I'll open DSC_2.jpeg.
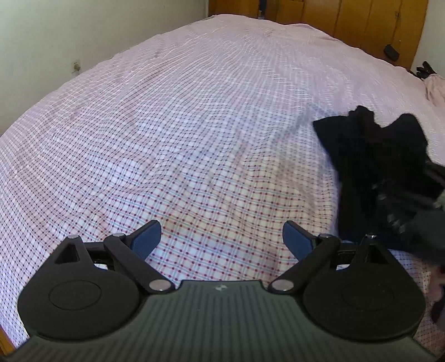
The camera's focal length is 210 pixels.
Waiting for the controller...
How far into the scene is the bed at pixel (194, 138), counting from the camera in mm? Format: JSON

{"estimate_mm": 270}

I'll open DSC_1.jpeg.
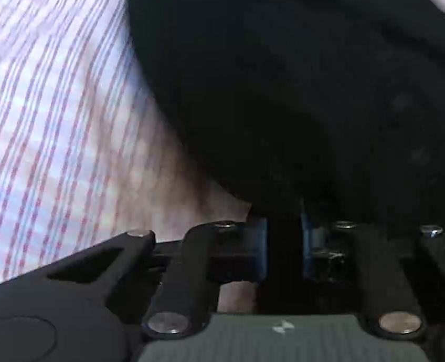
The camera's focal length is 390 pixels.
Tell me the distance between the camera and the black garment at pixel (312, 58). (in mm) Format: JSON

{"estimate_mm": 273}

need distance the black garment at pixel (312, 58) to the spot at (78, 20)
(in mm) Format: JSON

{"estimate_mm": 166}

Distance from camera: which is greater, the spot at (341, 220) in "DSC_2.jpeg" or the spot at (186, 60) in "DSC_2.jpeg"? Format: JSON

{"estimate": "spot at (186, 60) in \"DSC_2.jpeg\""}

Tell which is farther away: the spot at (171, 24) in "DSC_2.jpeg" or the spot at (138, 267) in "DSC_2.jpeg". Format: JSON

{"estimate": "spot at (171, 24) in \"DSC_2.jpeg\""}

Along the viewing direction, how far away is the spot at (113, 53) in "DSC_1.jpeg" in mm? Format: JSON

{"estimate_mm": 204}

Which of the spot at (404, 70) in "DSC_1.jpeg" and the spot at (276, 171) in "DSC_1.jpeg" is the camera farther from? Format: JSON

{"estimate": "spot at (404, 70) in \"DSC_1.jpeg\""}

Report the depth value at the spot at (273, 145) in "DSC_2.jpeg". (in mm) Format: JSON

{"estimate_mm": 272}

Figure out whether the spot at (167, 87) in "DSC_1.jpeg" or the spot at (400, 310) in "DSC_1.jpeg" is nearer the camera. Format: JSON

{"estimate": "spot at (400, 310) in \"DSC_1.jpeg\""}

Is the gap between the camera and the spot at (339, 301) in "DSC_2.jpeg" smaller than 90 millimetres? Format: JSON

{"estimate": true}

